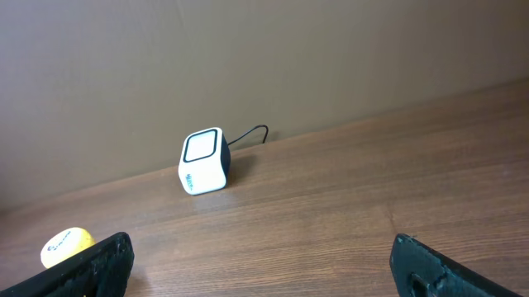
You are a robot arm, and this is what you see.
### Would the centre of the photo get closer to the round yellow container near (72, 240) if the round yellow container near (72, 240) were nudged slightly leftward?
no

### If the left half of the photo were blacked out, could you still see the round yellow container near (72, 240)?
no

